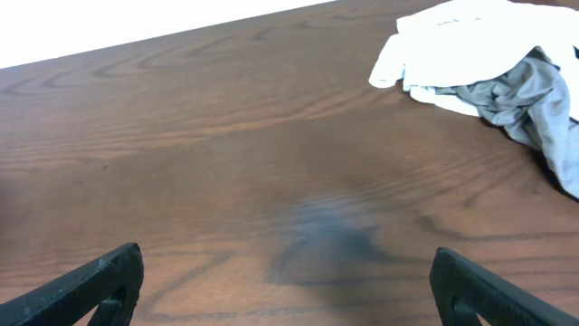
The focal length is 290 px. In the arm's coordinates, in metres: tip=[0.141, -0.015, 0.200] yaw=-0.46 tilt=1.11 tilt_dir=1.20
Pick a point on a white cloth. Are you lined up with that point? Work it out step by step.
White cloth: at (461, 42)
Going straight down, the gripper lands: below the picture
Offset right in the picture ~ 0.211 m
Offset up in the picture ~ 0.344 m
Picture right, in the arm's axes = (cos(yaw), sin(yaw)) = (cos(-0.46), sin(-0.46)) = (0.896, -0.444)
Picture up, in the arm's axes = (-sin(yaw), cos(yaw)) = (0.444, 0.896)
Move = offset right * picture right + offset up * picture up = 0.211 * (0.896, -0.444) + 0.344 * (0.444, 0.896) = (0.342, 0.215) m
Target = tip + move = (0.141, -0.015) + (0.342, 0.215) = (0.483, 0.200) m
Distance to move = sqrt(0.342**2 + 0.215**2) = 0.404 m
Lined up (within 0.02 m)? 0.404 >= 0.02, so no
